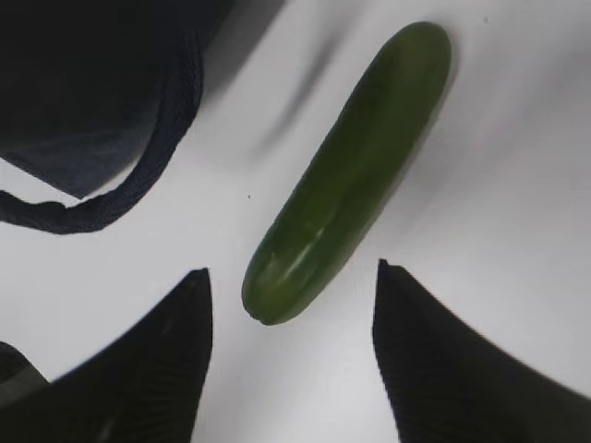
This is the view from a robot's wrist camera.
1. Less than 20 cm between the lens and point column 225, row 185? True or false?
false
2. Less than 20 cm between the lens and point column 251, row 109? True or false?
false
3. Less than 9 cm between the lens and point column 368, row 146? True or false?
false
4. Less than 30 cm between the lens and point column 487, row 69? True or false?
true
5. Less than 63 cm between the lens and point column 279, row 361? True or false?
true
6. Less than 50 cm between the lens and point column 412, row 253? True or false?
true
